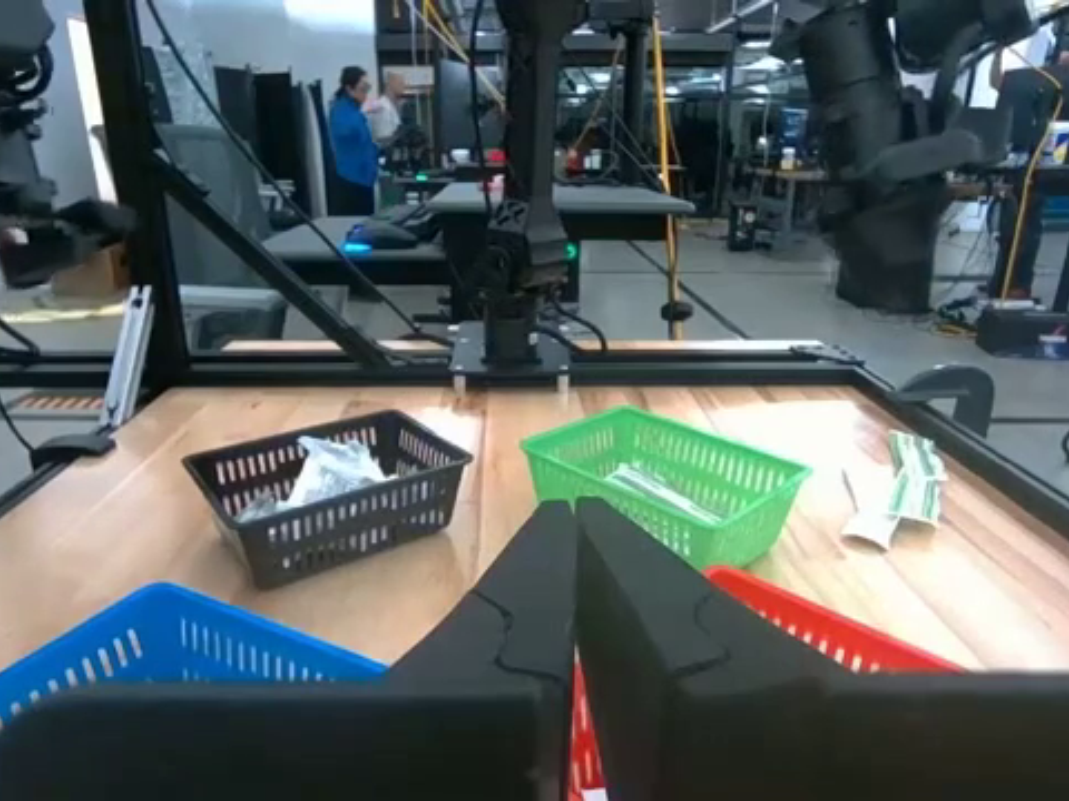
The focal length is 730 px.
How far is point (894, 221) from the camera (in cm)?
45.2
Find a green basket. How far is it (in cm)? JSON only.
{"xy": [740, 481], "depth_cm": 47.7}
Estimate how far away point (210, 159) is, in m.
1.520
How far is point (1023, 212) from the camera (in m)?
3.430
